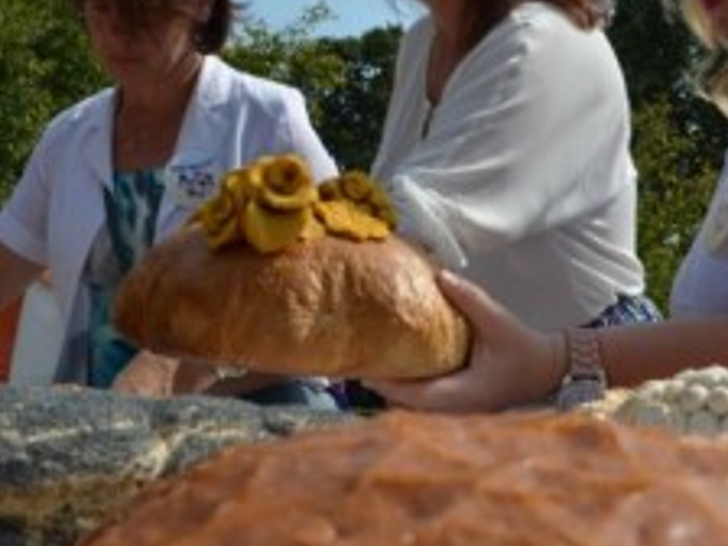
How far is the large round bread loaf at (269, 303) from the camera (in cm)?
173.5
